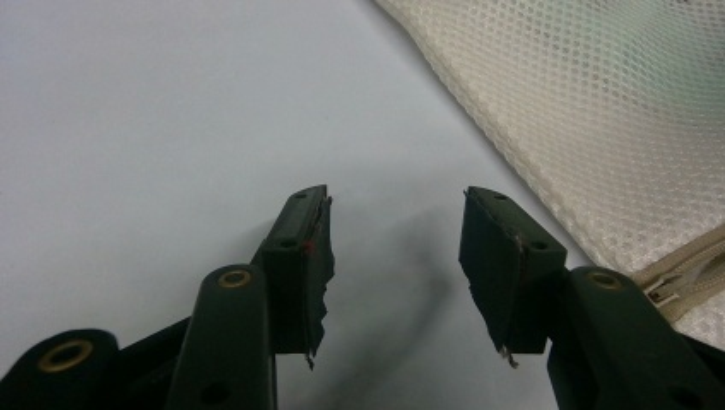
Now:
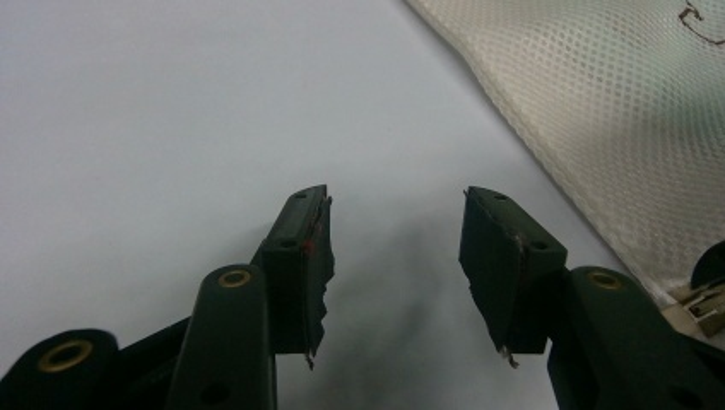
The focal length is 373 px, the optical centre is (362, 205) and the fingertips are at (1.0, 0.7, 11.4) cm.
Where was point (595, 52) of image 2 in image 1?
[550, 17]
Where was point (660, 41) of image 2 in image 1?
[621, 1]
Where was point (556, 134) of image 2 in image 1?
[517, 119]
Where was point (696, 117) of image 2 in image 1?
[661, 83]
